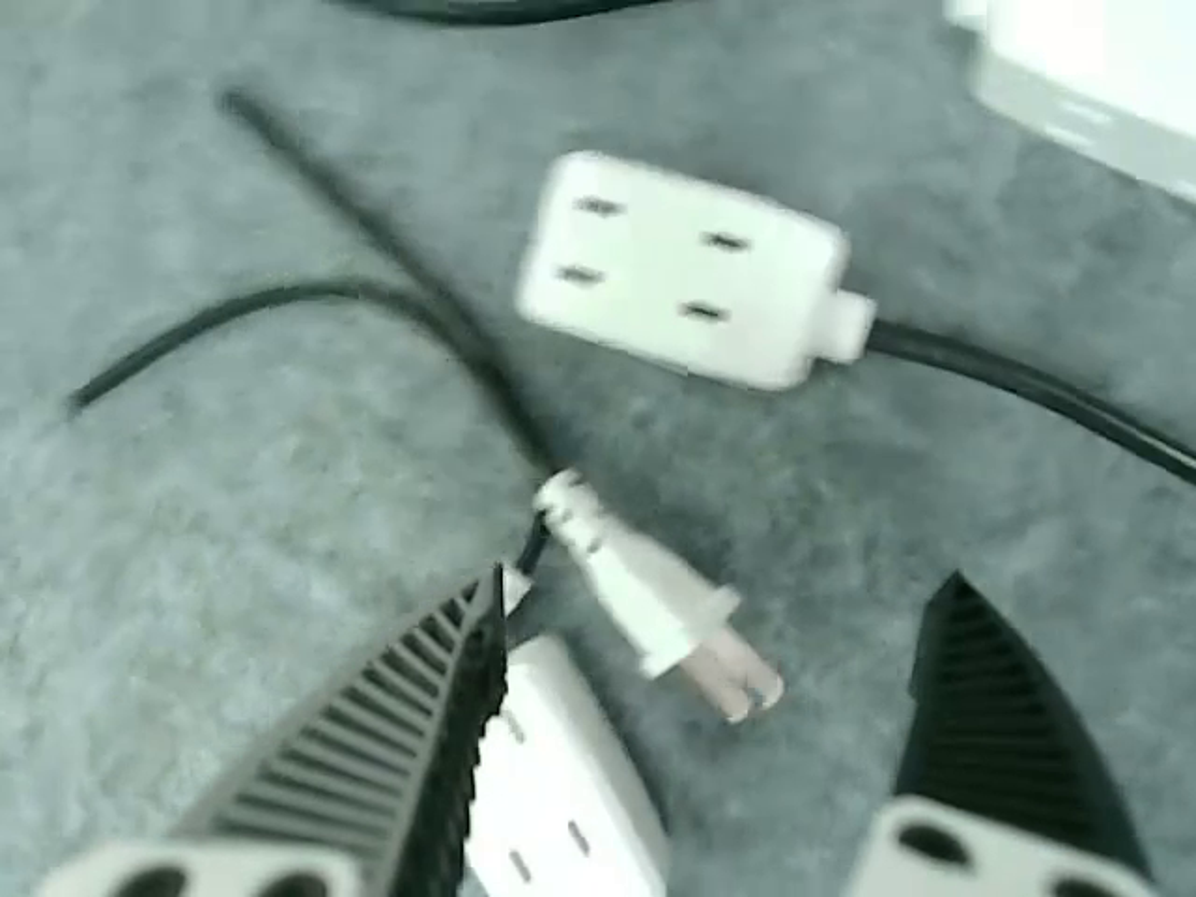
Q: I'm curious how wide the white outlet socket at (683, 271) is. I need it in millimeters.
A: 30 millimeters
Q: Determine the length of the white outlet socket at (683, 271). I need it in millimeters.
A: 59 millimeters
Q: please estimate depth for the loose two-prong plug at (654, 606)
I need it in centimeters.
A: 14.0 centimeters
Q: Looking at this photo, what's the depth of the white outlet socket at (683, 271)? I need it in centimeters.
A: 13.9 centimeters
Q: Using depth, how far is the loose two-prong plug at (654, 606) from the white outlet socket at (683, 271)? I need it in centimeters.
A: 5.5 centimeters
